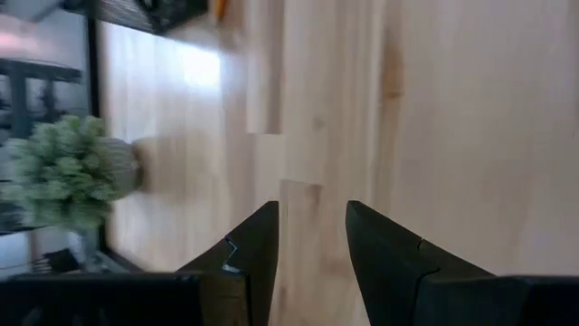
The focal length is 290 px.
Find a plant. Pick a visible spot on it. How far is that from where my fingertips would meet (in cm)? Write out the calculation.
Where the fingertips would meet: at (318, 216), depth ≈ 11.0 cm
Plant: at (61, 186), depth ≈ 33.3 cm
Forward = object depth − fingertip depth = 33.3 − 11.0 = 22.3 cm
Right of the fingertips ≈ -27.5 cm
Down from the fingertips ≈ 0.6 cm
Straight-line distance = √(forward² + right² + down²) = √(22.3² + (-27.5)² + 0.6²) = 35.4 cm
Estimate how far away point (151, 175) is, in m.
0.412
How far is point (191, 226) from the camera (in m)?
0.356
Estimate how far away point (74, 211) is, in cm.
35.7
